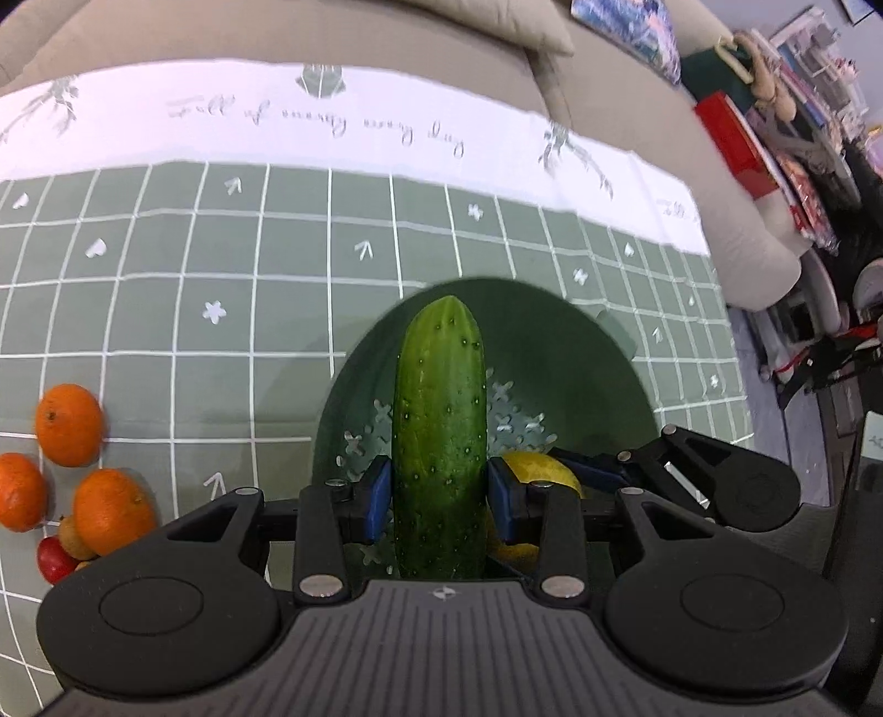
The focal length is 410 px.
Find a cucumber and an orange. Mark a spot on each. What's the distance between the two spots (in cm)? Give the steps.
Cucumber: at (440, 407), depth: about 13.9 cm
Orange: at (111, 509), depth: about 13.2 cm
Offset across the image: about 15.7 cm
Depth offset = 13.9 - 13.2 = 0.7 cm
Distance = sqrt(offset across the image^2 + depth offset^2) = sqrt(15.7^2 + 0.7^2) = 15.7 cm
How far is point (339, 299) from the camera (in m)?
0.251
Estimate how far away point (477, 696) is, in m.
0.039
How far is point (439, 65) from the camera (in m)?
0.373
